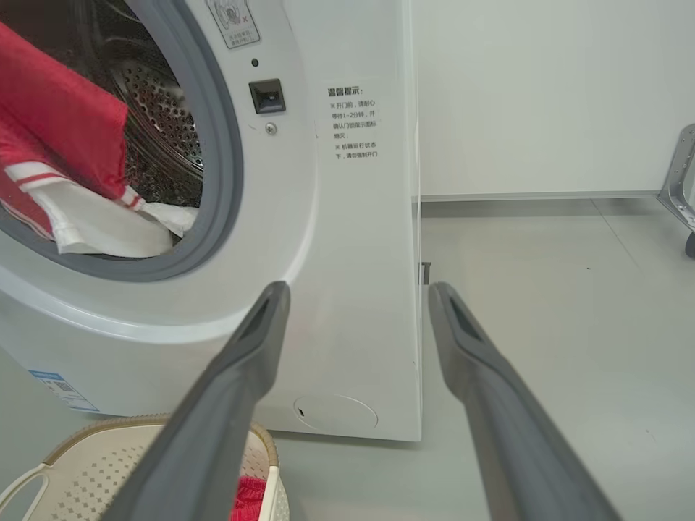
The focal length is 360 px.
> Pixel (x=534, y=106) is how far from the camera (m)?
0.723 metres
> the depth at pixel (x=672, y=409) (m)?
0.473 metres
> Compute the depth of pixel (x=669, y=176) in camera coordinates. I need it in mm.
762 millimetres
